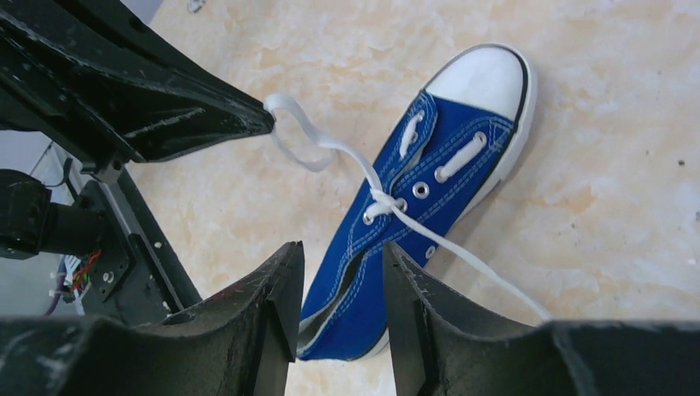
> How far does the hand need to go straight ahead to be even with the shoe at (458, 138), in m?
0.090 m
